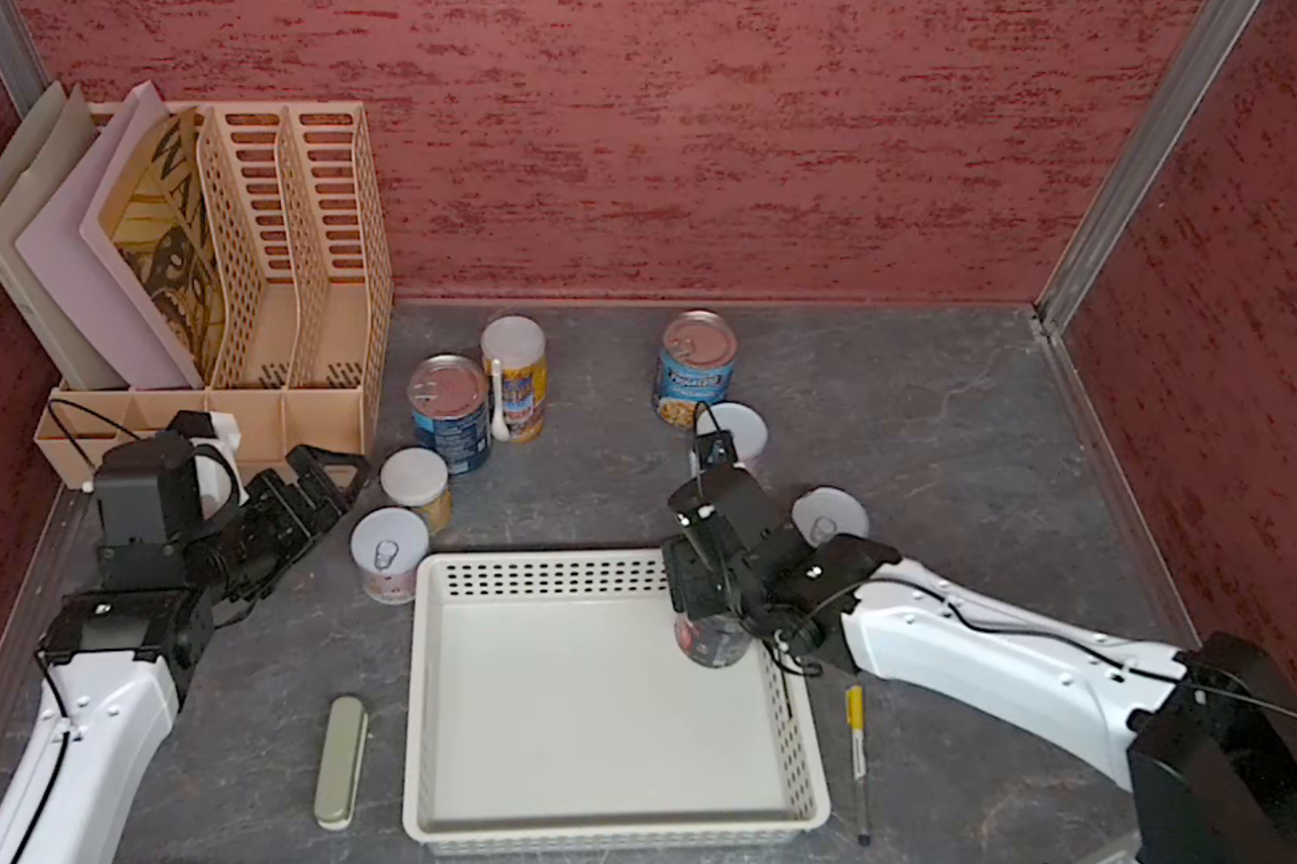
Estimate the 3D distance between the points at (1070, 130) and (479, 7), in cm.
66.2
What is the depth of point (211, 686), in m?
0.91
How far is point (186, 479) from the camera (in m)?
0.64
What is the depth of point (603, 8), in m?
0.95
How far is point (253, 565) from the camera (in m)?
0.70
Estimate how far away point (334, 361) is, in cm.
117.2
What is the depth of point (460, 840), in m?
0.78
